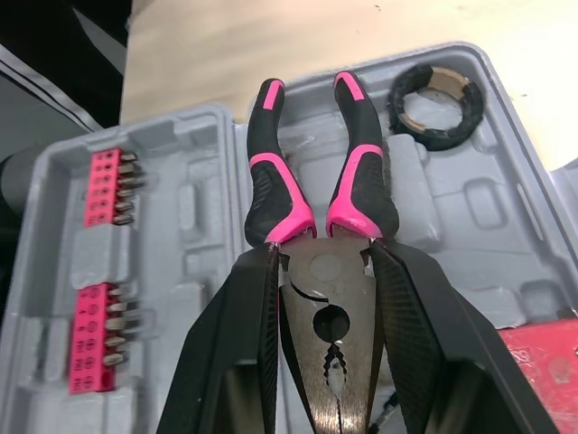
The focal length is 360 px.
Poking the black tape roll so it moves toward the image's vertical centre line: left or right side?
right
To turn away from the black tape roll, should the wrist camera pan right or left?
left
